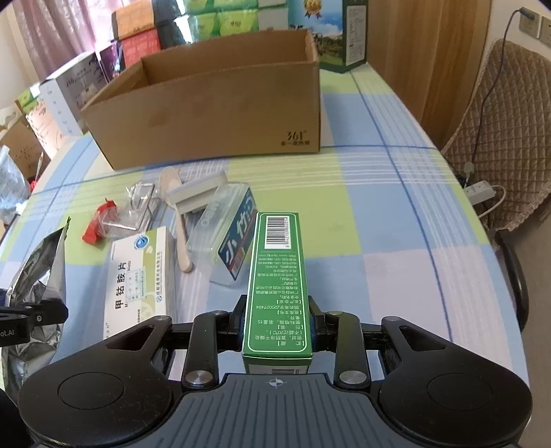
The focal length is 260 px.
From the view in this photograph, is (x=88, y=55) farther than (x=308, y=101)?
Yes

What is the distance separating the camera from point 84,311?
0.748ft

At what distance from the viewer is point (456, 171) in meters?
0.714

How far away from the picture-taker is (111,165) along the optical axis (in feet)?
1.213

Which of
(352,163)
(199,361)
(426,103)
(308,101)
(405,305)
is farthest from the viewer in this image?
(426,103)

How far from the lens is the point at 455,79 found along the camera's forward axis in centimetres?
63.2

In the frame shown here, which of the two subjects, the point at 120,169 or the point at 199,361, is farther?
the point at 120,169

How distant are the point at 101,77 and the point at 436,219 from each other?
0.768 meters

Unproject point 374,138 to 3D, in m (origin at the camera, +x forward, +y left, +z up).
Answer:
(0.358, -0.147, 0.129)

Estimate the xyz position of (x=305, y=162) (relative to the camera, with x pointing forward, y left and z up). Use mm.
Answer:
(335, -38, 80)

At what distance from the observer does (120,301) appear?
8.20 inches

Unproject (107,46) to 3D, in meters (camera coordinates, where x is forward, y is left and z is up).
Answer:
(0.473, 0.450, 0.488)

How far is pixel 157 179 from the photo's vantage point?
35.3 centimetres

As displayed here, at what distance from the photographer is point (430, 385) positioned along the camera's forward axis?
0.151 feet

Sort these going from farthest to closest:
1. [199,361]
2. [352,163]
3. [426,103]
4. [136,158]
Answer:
[426,103] → [136,158] → [352,163] → [199,361]

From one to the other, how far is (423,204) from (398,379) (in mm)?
275

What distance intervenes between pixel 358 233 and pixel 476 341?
0.166 meters

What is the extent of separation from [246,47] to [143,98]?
23.3cm

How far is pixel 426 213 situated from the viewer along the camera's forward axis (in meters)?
0.266

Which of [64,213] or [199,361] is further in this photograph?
[64,213]

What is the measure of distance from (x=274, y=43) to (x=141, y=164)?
30.8 centimetres

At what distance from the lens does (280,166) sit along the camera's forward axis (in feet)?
1.100

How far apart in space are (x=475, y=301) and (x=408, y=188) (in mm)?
157
